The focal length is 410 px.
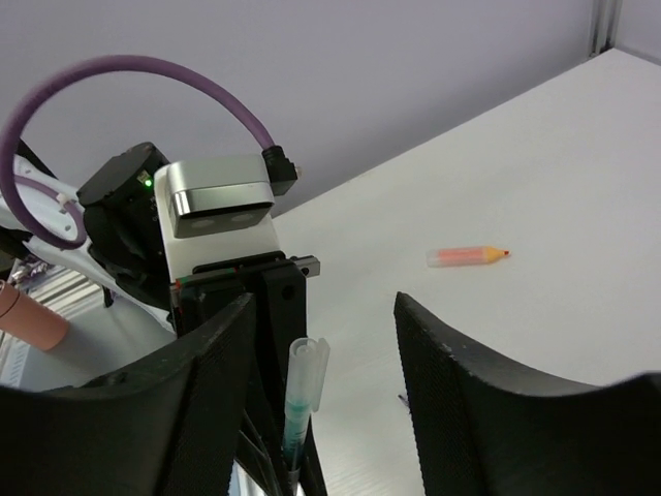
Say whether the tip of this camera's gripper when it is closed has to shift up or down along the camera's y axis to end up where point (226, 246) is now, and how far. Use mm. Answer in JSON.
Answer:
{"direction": "up", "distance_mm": 22}

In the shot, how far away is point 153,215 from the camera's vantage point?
0.242m

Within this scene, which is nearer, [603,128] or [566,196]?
[566,196]

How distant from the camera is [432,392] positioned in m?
0.098

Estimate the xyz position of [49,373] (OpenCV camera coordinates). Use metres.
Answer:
(-0.467, 0.208, 0.667)

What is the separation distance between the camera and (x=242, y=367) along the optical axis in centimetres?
12.5

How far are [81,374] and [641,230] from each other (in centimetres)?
81.7

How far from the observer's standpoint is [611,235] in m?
0.484

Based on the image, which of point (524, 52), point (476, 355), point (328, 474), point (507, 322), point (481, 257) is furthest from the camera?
point (524, 52)

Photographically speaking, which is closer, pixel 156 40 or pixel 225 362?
pixel 225 362

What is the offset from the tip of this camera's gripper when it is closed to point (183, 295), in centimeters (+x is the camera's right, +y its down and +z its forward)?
(-6.6, 0.1, 4.0)

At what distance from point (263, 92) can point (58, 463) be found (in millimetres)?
655

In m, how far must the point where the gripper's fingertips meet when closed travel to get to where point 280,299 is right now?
0.055

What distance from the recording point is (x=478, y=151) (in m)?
0.656

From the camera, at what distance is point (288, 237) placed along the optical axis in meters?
0.684

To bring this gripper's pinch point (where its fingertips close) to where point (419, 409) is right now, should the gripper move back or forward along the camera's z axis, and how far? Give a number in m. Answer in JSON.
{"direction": "back", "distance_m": 0.038}

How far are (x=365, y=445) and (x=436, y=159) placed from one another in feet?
1.512

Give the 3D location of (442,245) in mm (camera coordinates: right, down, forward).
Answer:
(158, -5, 561)

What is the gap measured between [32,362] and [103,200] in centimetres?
65.1

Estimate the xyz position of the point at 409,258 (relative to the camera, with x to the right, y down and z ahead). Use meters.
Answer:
(0.113, 0.014, 0.566)

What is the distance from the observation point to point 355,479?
411 mm

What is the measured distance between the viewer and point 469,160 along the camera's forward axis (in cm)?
64.9

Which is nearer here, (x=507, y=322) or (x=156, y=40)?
(x=507, y=322)

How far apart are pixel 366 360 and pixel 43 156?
564 millimetres

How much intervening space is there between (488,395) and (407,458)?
396 mm

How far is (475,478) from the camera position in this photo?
73 millimetres

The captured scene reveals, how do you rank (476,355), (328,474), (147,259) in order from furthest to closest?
(328,474)
(147,259)
(476,355)
